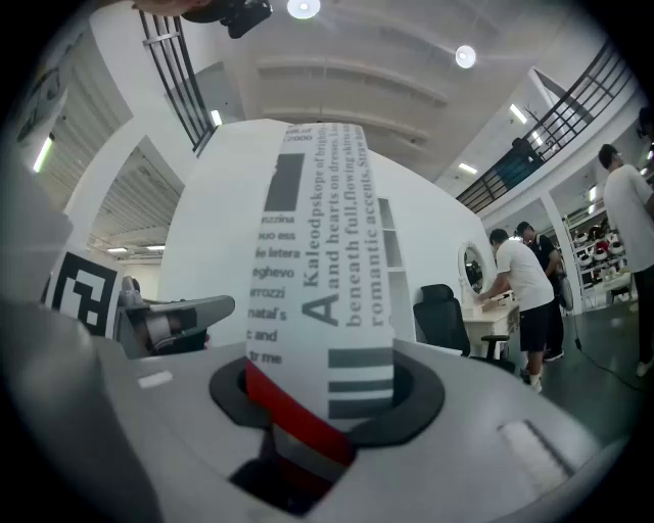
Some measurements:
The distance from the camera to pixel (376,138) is 3438mm.
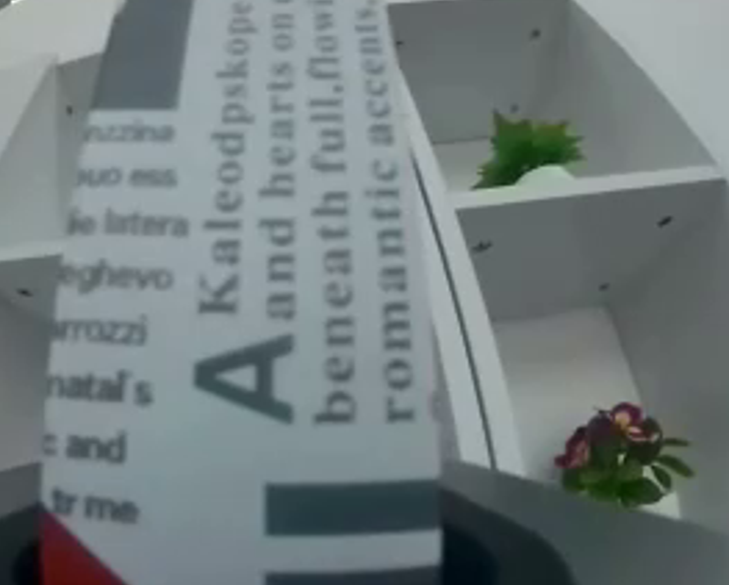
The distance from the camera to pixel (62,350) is 56mm.
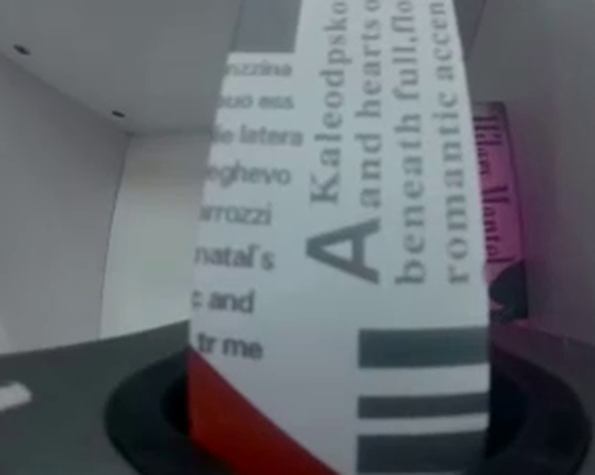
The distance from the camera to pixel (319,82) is 66mm.
